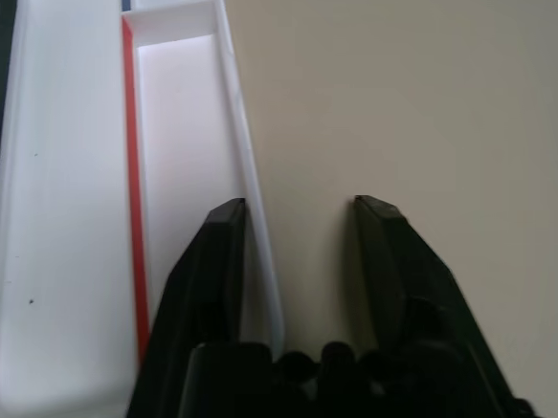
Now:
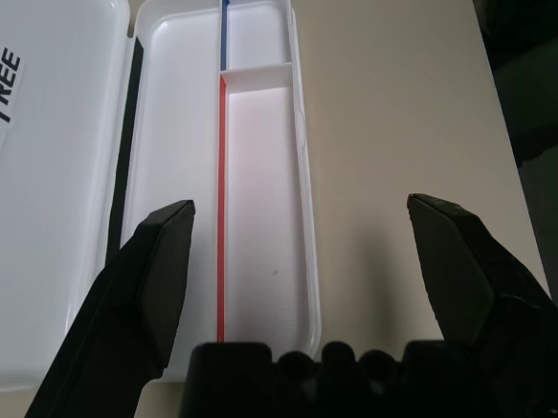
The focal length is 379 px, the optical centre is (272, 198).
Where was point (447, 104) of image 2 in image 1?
out of view
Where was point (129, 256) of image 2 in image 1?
on the gripper
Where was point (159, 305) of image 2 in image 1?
on the gripper
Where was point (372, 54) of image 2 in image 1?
out of view
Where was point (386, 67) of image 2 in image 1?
out of view
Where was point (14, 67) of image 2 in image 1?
out of view
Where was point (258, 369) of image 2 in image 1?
on the gripper
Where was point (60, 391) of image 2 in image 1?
on the gripper
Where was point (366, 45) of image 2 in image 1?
out of view
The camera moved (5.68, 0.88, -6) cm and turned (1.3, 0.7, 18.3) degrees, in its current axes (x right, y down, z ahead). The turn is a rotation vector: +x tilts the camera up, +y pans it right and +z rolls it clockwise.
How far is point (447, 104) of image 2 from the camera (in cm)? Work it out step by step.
Match in image 1: out of view, so can't triangulate
Depth by eye ≈ 19.0 cm
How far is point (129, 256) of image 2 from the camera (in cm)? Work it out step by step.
Match in image 1: it moves with the camera, so can't triangulate
Depth by eye ≈ 8.9 cm
